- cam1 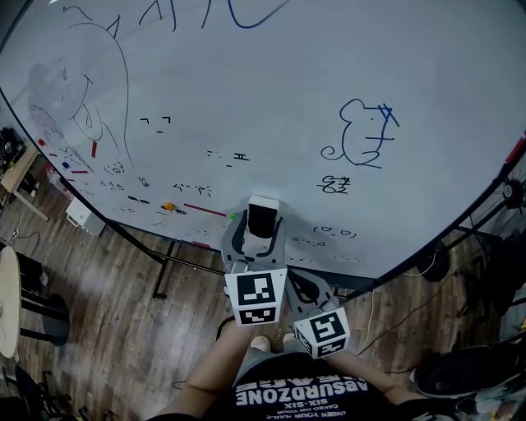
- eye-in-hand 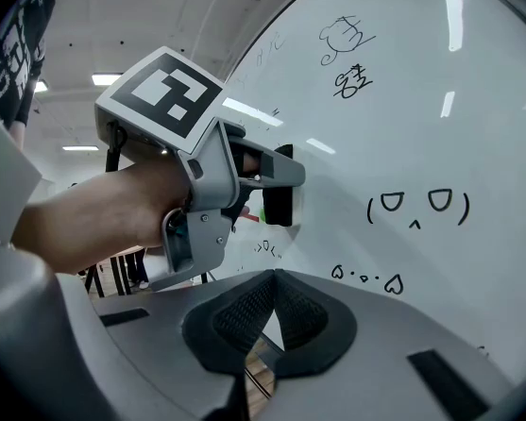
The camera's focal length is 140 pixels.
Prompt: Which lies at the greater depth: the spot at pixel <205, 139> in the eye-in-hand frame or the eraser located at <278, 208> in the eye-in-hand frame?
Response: eraser located at <278, 208> in the eye-in-hand frame

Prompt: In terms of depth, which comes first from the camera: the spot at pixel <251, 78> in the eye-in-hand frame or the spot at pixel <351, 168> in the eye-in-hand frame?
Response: spot at pixel <351, 168> in the eye-in-hand frame

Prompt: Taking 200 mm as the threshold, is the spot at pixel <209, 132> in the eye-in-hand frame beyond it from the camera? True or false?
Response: false

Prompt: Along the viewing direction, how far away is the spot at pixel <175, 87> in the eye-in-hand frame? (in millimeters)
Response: 76

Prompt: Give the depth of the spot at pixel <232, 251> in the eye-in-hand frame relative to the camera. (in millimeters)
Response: 410

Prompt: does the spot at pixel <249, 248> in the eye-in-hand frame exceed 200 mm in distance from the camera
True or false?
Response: true

